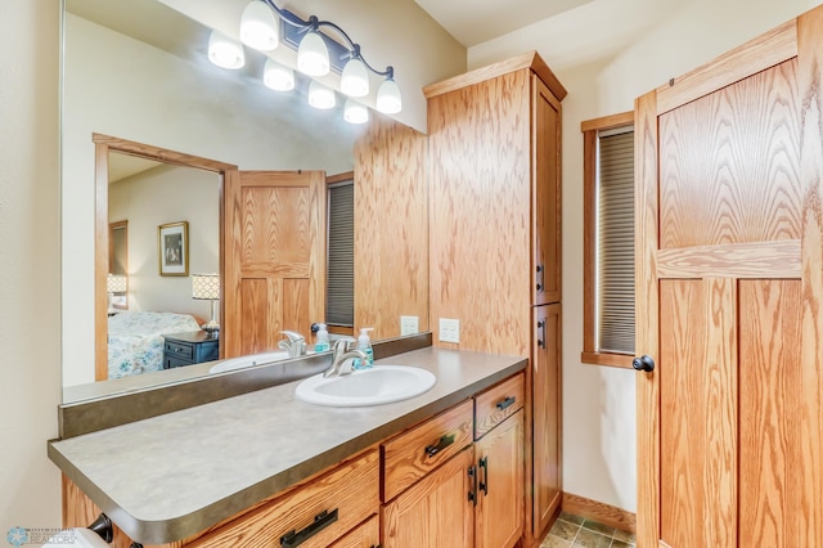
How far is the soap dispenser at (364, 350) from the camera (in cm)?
162.2
